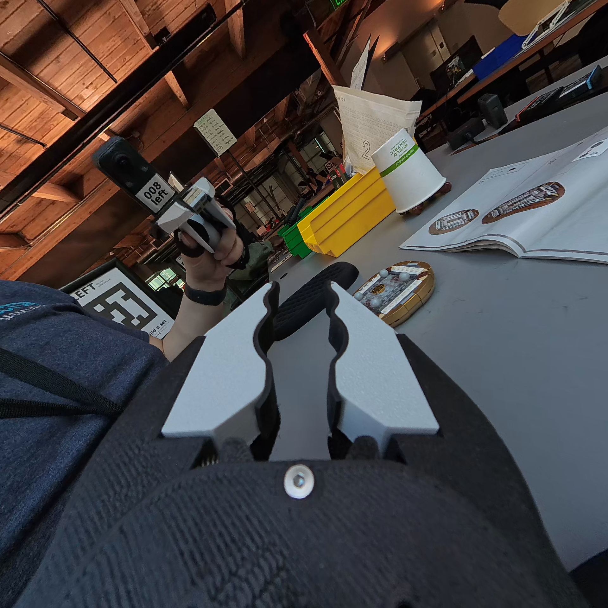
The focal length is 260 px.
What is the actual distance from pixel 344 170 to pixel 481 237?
1.07 metres

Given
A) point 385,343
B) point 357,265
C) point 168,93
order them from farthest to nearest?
point 168,93
point 357,265
point 385,343

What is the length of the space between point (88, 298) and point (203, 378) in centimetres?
89.7

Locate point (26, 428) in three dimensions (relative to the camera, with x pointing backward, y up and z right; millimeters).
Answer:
(-179, -87, -194)

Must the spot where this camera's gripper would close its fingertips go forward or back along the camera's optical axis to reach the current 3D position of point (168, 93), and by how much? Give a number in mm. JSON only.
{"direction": "forward", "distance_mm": 4005}

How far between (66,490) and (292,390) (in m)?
0.18

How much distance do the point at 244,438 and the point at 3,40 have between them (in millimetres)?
4102

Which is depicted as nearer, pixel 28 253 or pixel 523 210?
pixel 523 210

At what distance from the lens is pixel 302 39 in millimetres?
4403

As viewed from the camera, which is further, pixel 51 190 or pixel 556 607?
pixel 51 190

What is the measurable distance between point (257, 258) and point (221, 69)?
4697mm

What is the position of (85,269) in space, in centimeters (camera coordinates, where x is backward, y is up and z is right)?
(-488.5, 65.8, -417.6)

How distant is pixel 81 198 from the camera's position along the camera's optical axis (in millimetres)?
4462

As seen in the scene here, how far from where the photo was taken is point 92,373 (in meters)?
0.24

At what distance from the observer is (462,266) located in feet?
0.82

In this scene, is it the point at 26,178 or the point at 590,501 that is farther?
the point at 26,178

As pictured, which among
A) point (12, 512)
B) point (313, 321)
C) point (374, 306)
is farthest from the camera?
point (313, 321)

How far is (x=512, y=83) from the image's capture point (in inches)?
64.69

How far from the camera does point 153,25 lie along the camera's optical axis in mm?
3033

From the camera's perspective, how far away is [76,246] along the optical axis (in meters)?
4.68

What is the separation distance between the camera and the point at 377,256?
0.42m

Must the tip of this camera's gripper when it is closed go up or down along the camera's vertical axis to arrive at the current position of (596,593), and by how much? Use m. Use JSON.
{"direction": "down", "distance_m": 0.091}

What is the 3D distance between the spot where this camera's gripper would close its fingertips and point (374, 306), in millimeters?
127

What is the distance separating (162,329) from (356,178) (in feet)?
2.57

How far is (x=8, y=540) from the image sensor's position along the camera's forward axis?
0.14 metres

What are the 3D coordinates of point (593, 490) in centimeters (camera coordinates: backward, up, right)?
(-9.4, -6.8, 10.7)

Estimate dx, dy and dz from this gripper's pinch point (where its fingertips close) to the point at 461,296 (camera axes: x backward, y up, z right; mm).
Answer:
(-64, -7, 136)
